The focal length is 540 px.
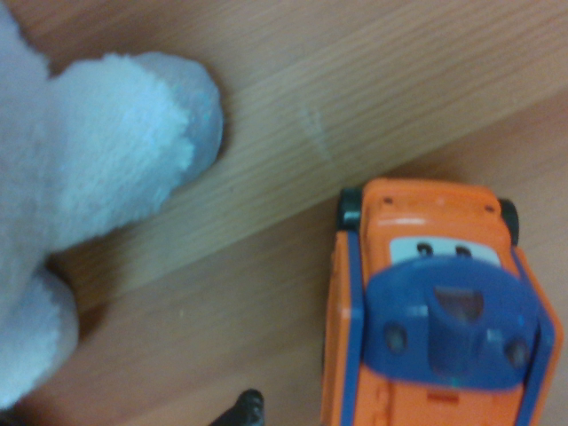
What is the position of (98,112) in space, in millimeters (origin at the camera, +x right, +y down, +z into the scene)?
(-48, -26, 139)

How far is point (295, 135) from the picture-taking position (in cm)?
18.3

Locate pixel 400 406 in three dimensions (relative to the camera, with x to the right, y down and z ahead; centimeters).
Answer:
(2.7, 4.4, 12.3)

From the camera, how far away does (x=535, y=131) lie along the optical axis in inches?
7.06

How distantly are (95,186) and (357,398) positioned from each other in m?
0.09

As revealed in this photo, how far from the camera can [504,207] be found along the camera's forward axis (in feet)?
0.49

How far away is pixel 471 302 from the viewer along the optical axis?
0.12 meters

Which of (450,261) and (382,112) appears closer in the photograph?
(450,261)

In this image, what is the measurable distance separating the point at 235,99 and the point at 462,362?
0.364 ft

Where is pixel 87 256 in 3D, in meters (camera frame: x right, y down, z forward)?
(-0.072, 0.015, 0.198)

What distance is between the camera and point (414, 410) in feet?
0.40

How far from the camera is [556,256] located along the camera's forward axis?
190 mm

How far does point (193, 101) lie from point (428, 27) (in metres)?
0.08

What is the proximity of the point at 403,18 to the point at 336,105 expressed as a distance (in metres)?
0.03

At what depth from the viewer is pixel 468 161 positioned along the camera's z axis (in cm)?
18.2

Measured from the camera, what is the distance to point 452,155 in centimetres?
18.2

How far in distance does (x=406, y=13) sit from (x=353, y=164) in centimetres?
5.1

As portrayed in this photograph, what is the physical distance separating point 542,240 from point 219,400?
0.437 feet

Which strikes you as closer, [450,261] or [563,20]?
[450,261]

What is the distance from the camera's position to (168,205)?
19.2 cm
